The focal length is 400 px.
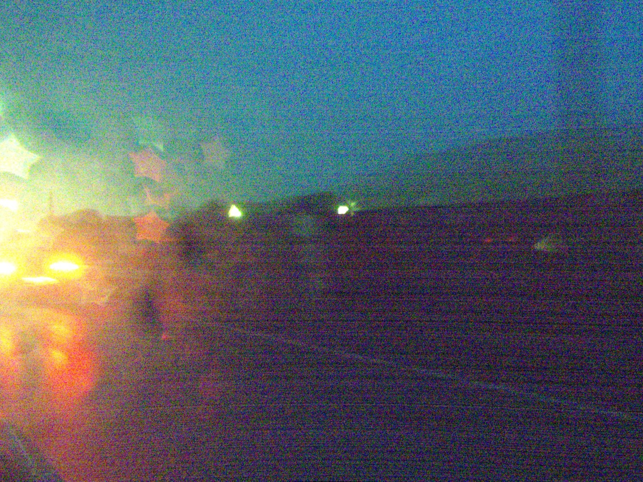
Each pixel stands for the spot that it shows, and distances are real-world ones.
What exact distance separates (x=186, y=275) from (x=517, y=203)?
10.4 metres

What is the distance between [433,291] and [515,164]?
2460mm

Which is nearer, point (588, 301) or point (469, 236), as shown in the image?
point (588, 301)

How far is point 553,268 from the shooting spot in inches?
226

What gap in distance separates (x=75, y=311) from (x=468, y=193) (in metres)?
9.54

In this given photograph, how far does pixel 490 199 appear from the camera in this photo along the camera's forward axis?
21.0ft

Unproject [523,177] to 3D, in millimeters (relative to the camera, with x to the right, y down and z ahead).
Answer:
(3016, -917, 5883)

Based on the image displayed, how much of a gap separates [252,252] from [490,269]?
6.19 m

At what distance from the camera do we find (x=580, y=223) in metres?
5.52

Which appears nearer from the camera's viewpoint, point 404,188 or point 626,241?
point 626,241

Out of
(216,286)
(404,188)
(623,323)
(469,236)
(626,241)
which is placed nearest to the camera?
(623,323)

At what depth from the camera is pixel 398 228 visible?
754 centimetres

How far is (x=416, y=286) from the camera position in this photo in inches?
288

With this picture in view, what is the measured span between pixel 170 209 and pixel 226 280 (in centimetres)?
817

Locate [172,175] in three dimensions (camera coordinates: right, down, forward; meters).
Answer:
(-1.15, -0.49, 3.12)

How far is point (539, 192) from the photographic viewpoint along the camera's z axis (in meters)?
5.86

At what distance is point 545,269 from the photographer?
19.0ft

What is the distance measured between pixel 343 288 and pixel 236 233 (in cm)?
497

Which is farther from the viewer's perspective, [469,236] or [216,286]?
[216,286]

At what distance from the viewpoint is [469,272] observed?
6.60 metres

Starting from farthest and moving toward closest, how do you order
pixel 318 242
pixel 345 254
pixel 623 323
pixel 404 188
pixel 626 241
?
1. pixel 318 242
2. pixel 345 254
3. pixel 404 188
4. pixel 626 241
5. pixel 623 323

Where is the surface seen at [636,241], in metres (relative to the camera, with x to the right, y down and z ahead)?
(4.09, 0.01, 5.07)

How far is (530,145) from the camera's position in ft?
18.8
